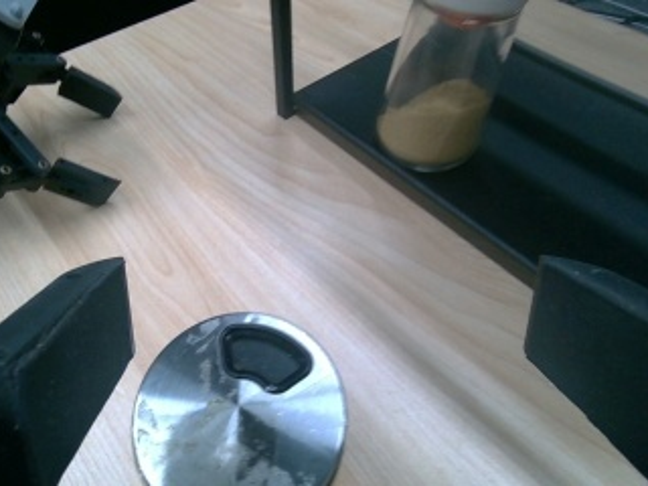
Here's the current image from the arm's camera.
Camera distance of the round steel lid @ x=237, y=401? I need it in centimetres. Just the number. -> 10.2
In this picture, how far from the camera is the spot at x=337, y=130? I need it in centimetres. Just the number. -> 30.1
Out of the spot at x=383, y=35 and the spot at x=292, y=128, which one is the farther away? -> spot at x=383, y=35
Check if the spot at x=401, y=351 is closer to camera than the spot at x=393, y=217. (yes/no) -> Yes
